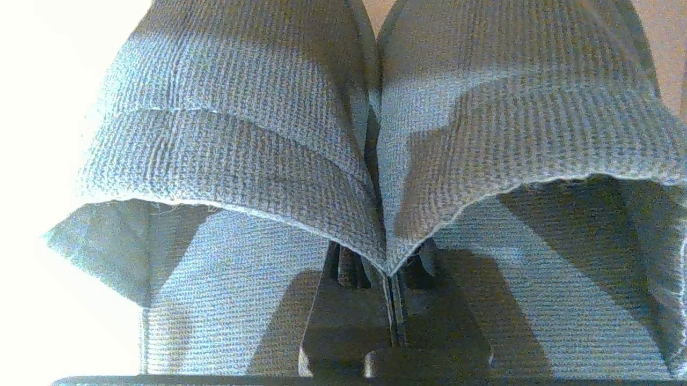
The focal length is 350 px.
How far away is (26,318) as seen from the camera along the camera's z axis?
265mm

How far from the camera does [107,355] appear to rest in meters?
0.257

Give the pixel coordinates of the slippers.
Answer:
[242,140]

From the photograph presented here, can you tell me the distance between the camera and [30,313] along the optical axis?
0.869 ft
